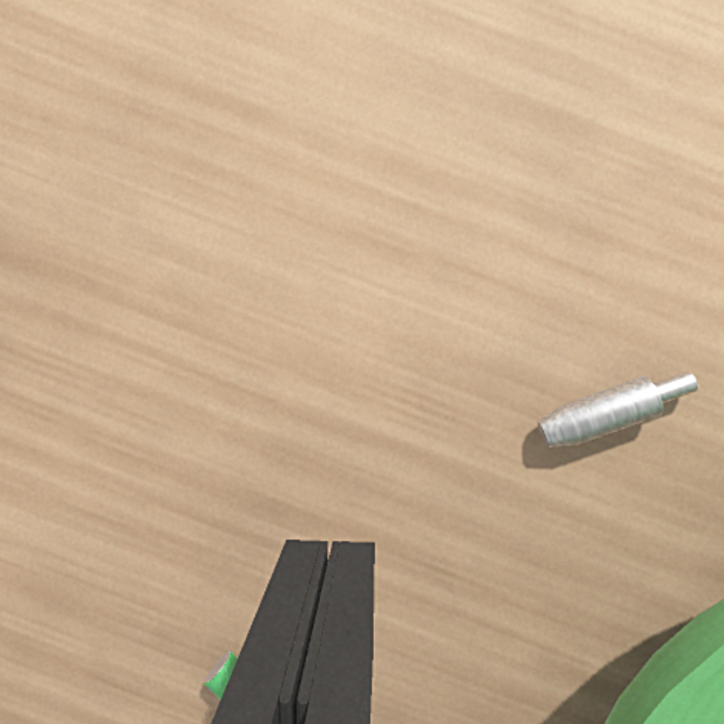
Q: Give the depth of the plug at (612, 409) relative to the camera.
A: 13.8 cm
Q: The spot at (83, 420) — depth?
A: 15.8 cm
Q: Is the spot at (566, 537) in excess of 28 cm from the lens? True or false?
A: False
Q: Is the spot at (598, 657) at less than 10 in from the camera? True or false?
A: True
